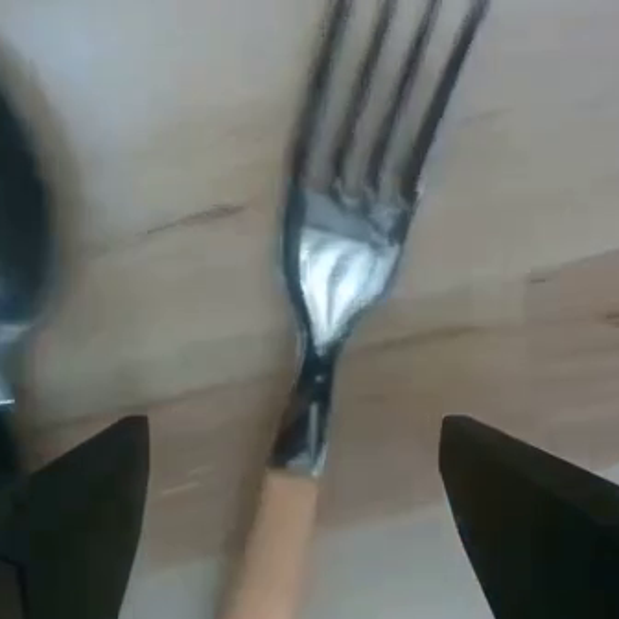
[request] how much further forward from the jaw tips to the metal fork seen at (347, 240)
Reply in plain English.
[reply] Along the gripper's pointing direction, the metal fork seen at (347, 240) lies ahead of the fingertips by 1.5 centimetres.
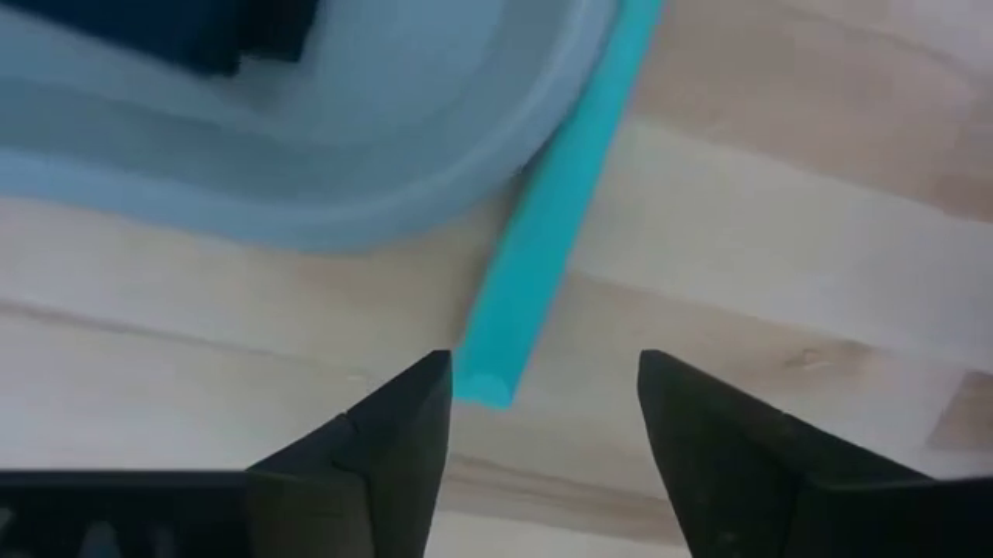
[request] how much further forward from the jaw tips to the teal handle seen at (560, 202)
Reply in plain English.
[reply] Along the gripper's pointing direction, the teal handle seen at (560, 202) lies ahead of the fingertips by 3.0 centimetres.
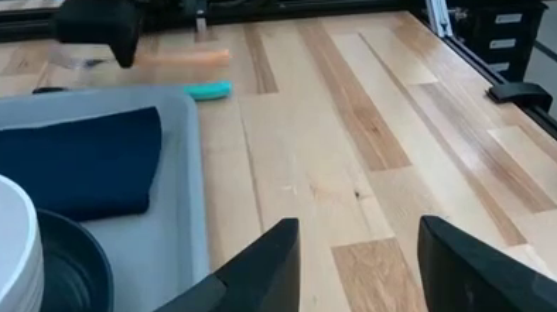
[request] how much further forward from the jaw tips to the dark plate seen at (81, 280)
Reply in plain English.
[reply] Along the gripper's pointing direction, the dark plate seen at (81, 280) lies ahead of the fingertips by 13.1 centimetres.
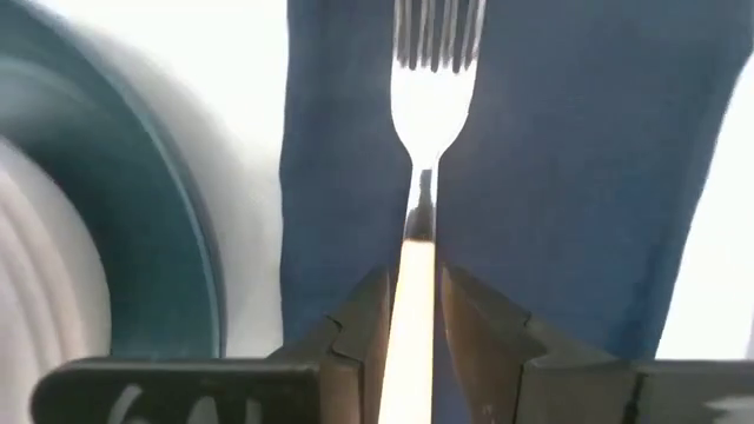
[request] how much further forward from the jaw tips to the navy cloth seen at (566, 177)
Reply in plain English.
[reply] Along the gripper's pointing direction, the navy cloth seen at (566, 177) lies ahead of the fingertips by 1.5 centimetres.
